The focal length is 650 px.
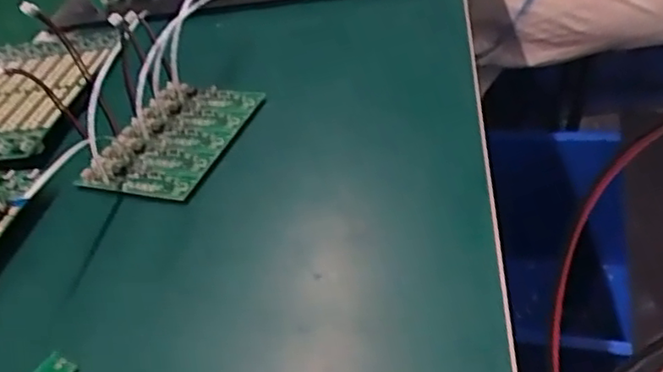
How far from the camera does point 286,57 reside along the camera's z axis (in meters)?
0.49

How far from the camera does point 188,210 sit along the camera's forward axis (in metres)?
0.37

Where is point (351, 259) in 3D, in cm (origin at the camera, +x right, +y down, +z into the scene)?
(1.0, 3.6, 31.8)

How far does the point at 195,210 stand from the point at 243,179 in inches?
1.35

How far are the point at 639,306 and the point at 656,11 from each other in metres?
0.40

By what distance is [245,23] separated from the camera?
538 mm

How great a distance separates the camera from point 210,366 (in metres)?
0.29

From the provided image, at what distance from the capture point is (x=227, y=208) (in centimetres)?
36.7

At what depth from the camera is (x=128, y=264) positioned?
13.81 inches

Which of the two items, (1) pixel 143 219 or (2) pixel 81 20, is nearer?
(1) pixel 143 219

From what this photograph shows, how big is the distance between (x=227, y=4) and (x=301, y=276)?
0.33 metres

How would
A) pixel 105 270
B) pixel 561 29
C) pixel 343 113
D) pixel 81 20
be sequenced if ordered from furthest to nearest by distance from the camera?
pixel 561 29
pixel 81 20
pixel 343 113
pixel 105 270

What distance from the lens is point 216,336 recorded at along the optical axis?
0.30 metres

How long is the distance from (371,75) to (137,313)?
0.24m

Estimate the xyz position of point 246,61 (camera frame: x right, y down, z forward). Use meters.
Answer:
(-0.064, -0.095, 0.493)

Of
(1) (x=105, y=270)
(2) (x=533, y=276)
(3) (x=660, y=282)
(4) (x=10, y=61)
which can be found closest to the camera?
(1) (x=105, y=270)

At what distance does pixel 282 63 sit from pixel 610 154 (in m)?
0.74

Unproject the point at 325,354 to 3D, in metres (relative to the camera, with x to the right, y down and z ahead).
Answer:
(-0.003, 0.072, 0.279)

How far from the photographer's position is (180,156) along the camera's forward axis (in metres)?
0.40

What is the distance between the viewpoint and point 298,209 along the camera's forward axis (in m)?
0.36

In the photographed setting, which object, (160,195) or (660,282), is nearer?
(160,195)

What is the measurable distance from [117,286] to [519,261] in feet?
3.00
